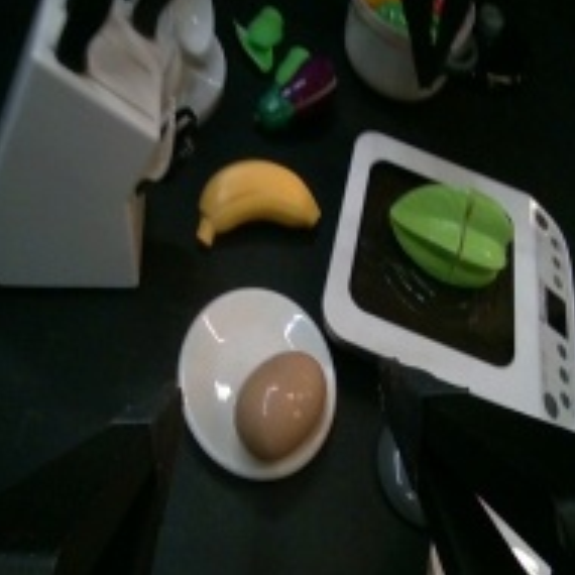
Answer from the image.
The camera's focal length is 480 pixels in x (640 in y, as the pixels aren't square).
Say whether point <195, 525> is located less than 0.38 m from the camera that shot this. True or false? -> true
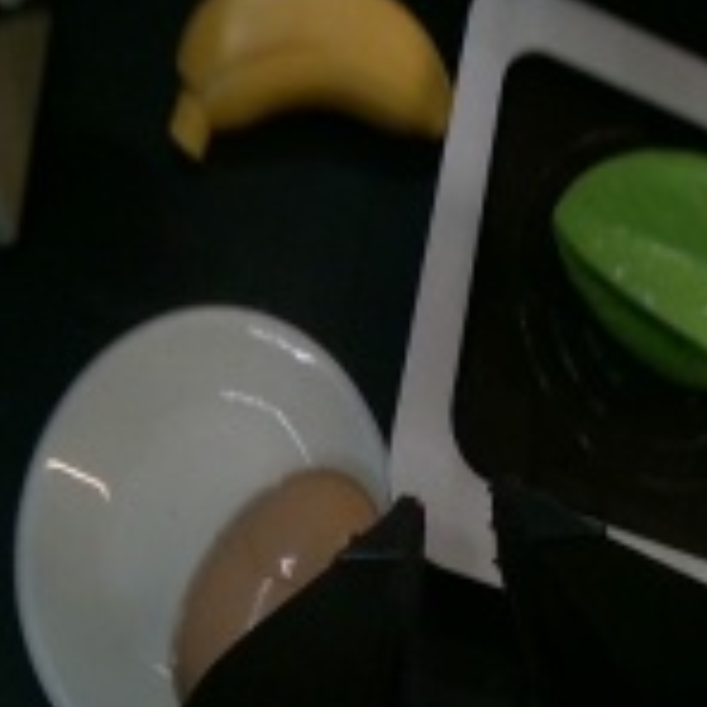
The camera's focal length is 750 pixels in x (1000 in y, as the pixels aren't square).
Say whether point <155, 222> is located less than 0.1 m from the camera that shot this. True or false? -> false
